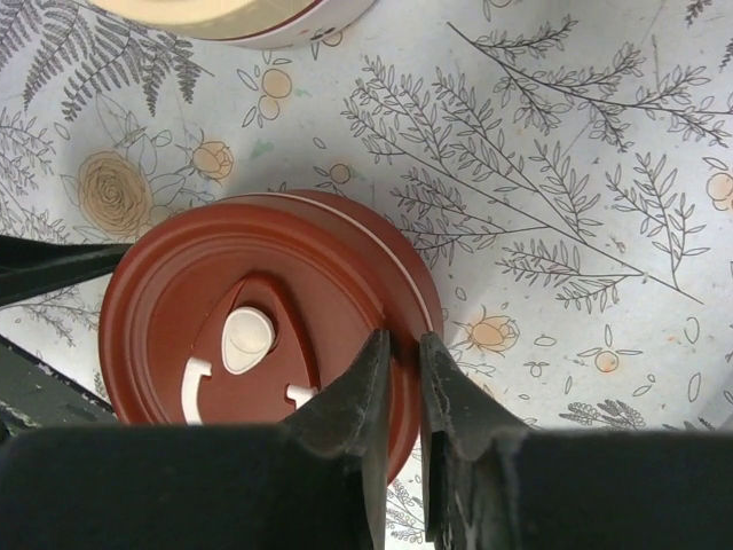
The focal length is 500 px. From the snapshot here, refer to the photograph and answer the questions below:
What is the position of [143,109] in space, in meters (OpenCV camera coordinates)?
(-0.095, -0.071, 0.222)

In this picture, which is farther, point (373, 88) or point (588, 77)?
point (373, 88)

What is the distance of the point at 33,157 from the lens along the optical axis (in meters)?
0.25

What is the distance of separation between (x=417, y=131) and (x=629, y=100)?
7.6cm

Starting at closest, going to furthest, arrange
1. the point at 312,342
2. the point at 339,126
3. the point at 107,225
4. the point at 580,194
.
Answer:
1. the point at 312,342
2. the point at 580,194
3. the point at 339,126
4. the point at 107,225

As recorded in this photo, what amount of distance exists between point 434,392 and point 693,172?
136 mm

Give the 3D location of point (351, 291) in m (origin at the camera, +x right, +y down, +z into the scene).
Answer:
(-0.004, 0.005, 0.144)

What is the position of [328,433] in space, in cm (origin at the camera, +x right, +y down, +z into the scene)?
(-0.5, 2.3, 7.3)

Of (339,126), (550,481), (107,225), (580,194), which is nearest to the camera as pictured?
(550,481)

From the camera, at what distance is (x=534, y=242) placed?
0.614ft

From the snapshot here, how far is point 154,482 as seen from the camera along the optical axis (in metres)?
0.03

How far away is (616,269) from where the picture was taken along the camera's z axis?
0.18 metres

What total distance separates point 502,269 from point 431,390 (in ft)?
0.35

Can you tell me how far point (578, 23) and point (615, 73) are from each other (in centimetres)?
2.1

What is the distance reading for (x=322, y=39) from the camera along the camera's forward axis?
18.9 centimetres

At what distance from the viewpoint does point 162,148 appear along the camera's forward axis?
224 millimetres

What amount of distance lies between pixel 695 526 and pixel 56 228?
0.29 m

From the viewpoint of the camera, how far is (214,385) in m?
0.17

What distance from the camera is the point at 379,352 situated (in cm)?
12.0

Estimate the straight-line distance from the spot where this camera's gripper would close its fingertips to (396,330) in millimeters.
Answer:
6

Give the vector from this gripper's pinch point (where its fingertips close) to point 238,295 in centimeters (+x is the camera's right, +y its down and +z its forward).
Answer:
(-5.1, -1.4, 0.8)

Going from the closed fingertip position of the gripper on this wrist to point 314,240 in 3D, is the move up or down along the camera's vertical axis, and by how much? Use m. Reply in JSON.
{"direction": "up", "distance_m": 0.030}

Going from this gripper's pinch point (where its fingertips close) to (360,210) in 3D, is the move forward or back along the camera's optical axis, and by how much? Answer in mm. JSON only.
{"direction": "forward", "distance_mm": 37}

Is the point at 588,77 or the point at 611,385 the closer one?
the point at 588,77

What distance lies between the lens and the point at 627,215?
0.17m

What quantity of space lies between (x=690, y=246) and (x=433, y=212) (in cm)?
9.6

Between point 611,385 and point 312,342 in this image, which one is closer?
point 312,342
